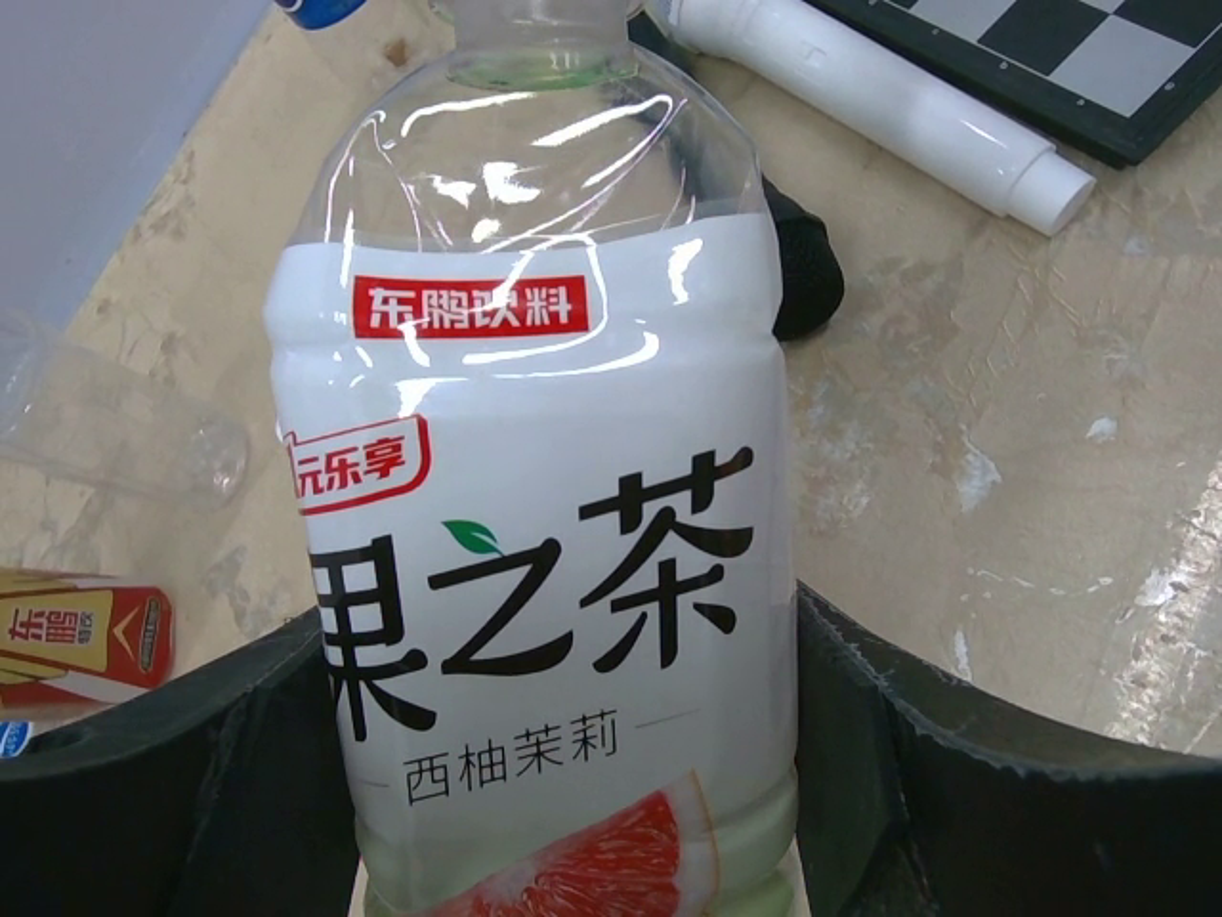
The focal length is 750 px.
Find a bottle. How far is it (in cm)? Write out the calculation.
Location: (527, 371)
Opposite edges: (293, 471), (783, 451)
Span in pixels = √((783 - 293)² + (471 - 451)²) = 490 px
True span ≈ 6.0 cm
Depth = focal length · true span / span in pixels = 750 · 6.0 / 490 = 9.2 cm
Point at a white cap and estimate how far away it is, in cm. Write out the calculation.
Location: (1051, 191)
Opposite edges: (1022, 176), (1076, 213)
Span in pixels = √((1076 - 1022)² + (213 - 176)²) = 65 px
True span ≈ 2.5 cm
Depth = focal length · true span / span in pixels = 750 · 2.5 / 65 = 28.8 cm
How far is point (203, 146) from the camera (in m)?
0.516
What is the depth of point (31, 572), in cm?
33.9
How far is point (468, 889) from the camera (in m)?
0.100
